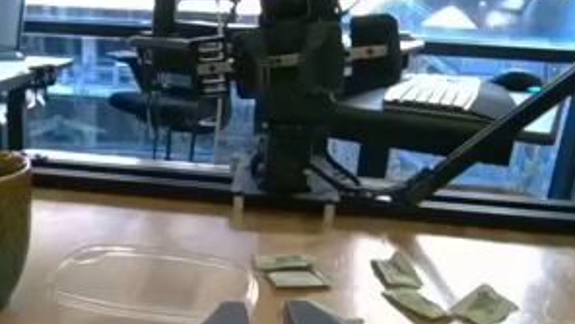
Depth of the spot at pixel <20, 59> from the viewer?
257 centimetres
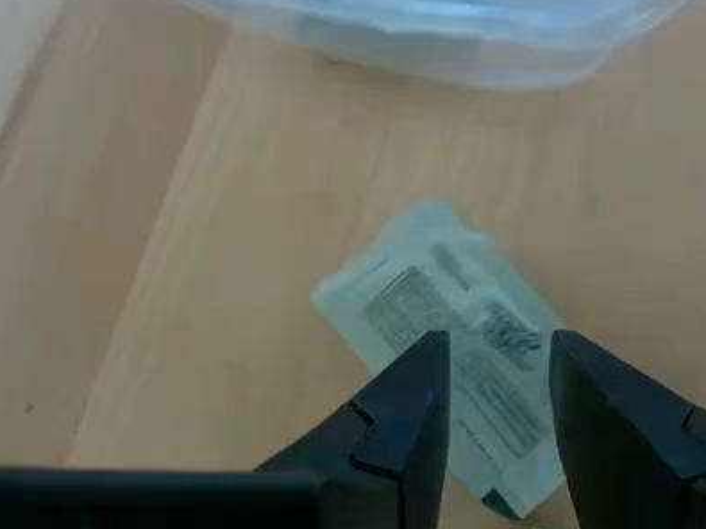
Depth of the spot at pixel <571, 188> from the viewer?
11 centimetres
